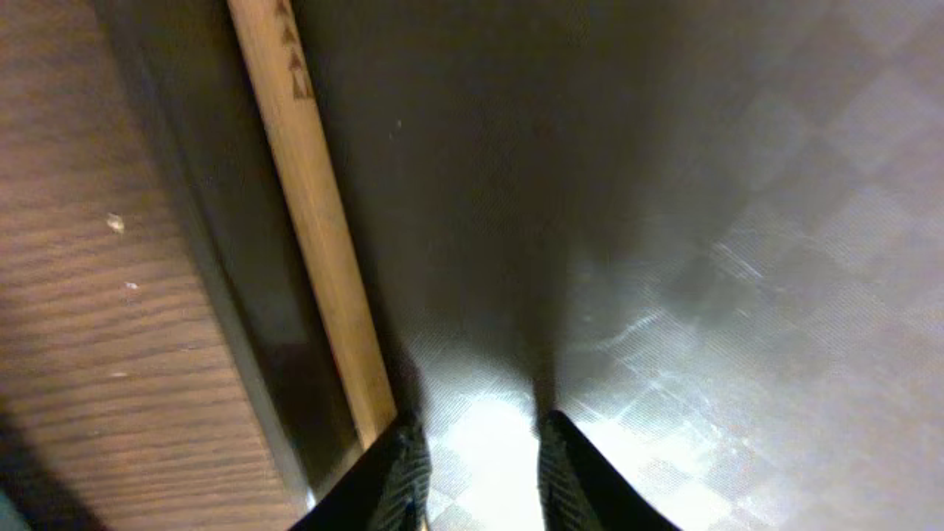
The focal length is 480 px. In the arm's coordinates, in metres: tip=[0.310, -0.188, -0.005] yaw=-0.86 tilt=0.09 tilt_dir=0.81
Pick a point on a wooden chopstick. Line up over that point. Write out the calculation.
Wooden chopstick: at (319, 221)
Going straight down, the gripper lands at: (470, 419)
Gap right in the picture ~ -0.025 m
Gap up in the picture ~ 0.043 m
Picture right, in the arm's axes = (cos(yaw), sin(yaw)) = (cos(-0.86), sin(-0.86)) = (0.652, -0.758)
Picture up, in the arm's axes = (-sin(yaw), cos(yaw)) = (0.758, 0.652)
Move = gap right * picture right + gap up * picture up = -0.025 * (0.652, -0.758) + 0.043 * (0.758, 0.652) = (0.016, 0.047) m
Target = tip + move = (0.310, -0.188) + (0.016, 0.047) = (0.326, -0.141) m
Distance to move = sqrt(0.016**2 + 0.047**2) = 0.050 m
Lined up already (within 0.02 m)? 0.050 >= 0.02, so no
